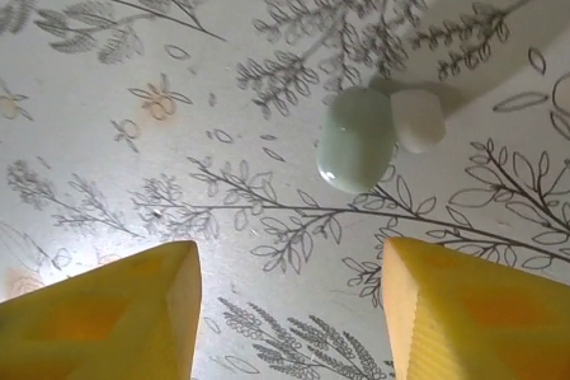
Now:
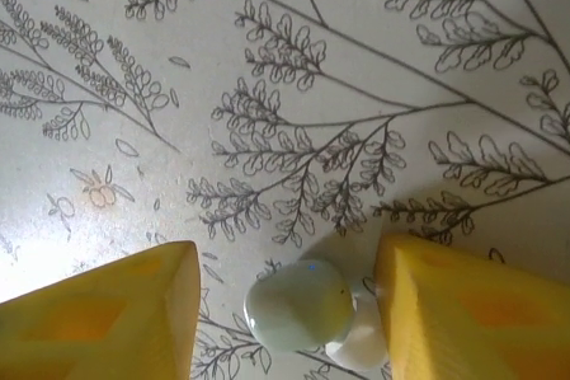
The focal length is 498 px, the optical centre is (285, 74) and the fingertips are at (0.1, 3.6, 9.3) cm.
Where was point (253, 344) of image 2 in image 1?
[322, 216]
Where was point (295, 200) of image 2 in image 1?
[338, 55]
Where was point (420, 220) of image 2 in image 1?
[458, 40]
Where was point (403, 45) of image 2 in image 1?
out of view
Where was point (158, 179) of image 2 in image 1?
[210, 74]
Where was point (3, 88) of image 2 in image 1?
[58, 28]
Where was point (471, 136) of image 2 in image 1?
out of view
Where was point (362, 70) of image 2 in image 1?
out of view
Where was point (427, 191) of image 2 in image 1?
[459, 8]
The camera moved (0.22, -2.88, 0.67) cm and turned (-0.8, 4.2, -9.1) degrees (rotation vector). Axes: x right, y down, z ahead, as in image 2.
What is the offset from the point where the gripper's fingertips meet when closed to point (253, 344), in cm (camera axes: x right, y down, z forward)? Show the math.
Same point in image 1: (322, 216)
Lens distortion: small
Without the rotation = (322, 216) rotated by (0.8, -4.2, 9.1) degrees = (263, 210)
Disparity in y = 210 - 344 = -134 px
Pixels from centre = 210 - 74 = 136 px
Depth = (focal length × move down - pixels from centre × move ahead) / disparity = (498 × (-2.88) - 136 × 0.67) / (-134) = (-1434.24 - 91.12) / (-134) = -1525.36 / (-134) = 11.4 cm
Right of the camera = (x - centre x) × depth / focal length = (253 - 285) × 11.4 / 498 = -0.7 cm
Down from the camera = (y - centre y) × depth / focal length = (344 - 74) × 11.4 / 498 = 6.2 cm
Offset = (right, down, depth) - fingertips = (-0.7, 6.2, 11.4) - (0.1, 3.6, 9.3) = (-0.8, 2.6, 2.1) cm
Between the fingers? no
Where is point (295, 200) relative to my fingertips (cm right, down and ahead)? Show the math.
Same point in image 1: (338, 55)
Lens distortion: small
Without the rotation = (338, 55) rotated by (0.8, -4.2, 9.1) degrees = (304, 54)
Disparity in y = 54 - 200 = -146 px
Pixels from centre = 54 - 74 = -20 px
Depth = (focal length × move down - pixels from centre × move ahead) / disparity = (498 × (-2.88) - (-20) × 0.67) / (-146) = (-1434.24 - (-13.4)) / (-146) = -1420.84 / (-146) = 9.7 cm
Right of the camera = (x - centre x) × depth / focal length = (295 - 285) × 9.7 / 498 = 0.2 cm
Down from the camera = (y - centre y) × depth / focal length = (200 - 74) × 9.7 / 498 = 2.5 cm
Offset = (right, down, depth) - fingertips = (0.2, 2.5, 9.7) - (0.1, 3.6, 9.3) = (0.1, -1.1, 0.4) cm
Between the fingers? maybe
